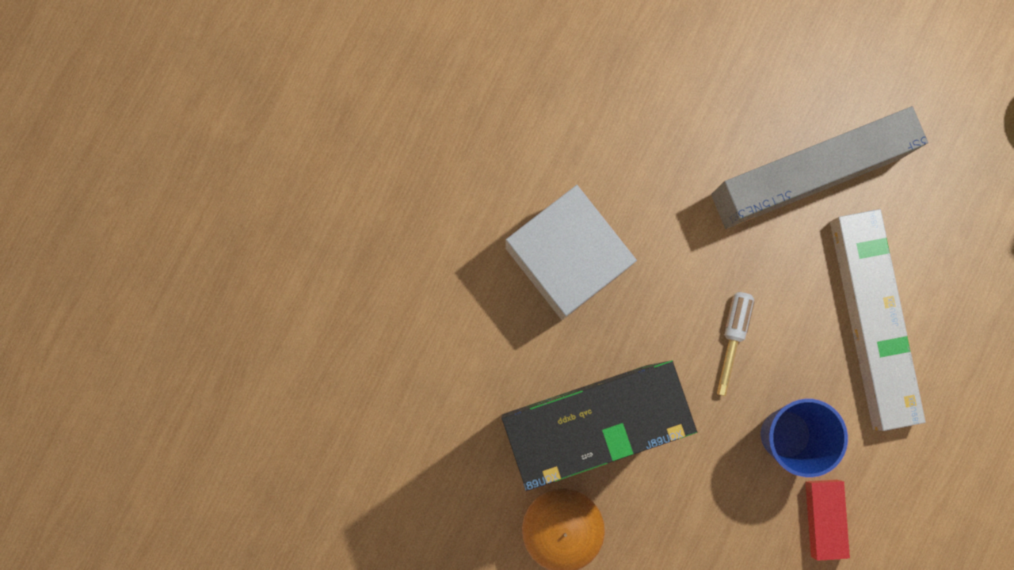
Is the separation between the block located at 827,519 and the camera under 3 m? Yes
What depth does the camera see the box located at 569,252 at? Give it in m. 1.26 m
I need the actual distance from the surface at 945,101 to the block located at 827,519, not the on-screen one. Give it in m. 0.42 m
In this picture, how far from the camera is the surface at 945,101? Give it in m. 1.36 m
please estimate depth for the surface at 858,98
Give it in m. 1.36 m
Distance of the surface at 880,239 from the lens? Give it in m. 1.31 m
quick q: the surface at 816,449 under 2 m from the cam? Yes
